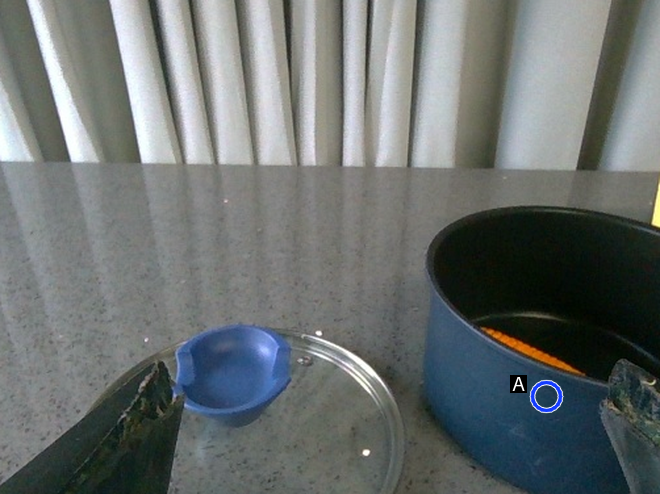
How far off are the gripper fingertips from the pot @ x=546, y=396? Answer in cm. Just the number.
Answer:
13.7
